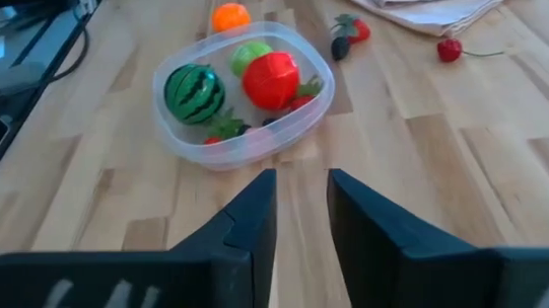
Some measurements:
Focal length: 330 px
Self-check: in my camera frame, up or down to aim at the small dark berry at [340, 44]?
Answer:
Up
How much must you move, and which ways, to put your fingers on the green apple? A rough figure will do.
Answer:
Left by 1 inch; up by 0 inches; forward by 10 inches
Left of the end effector or right of it, where's the small dark berry at [340, 44]?
Answer:
Right
The striped melon at [193, 91], left or right of the fingertips, and how much? A rough figure will do.
Answer:
Left by 3 inches
Would the striped melon at [193, 91] remain out ahead of the end effector after it moves 10 inches forward?
Answer:
No
Would moving the gripper 5 inches in its pointing direction leave it still before the small dark berry at [340, 44]?
Answer:
Yes
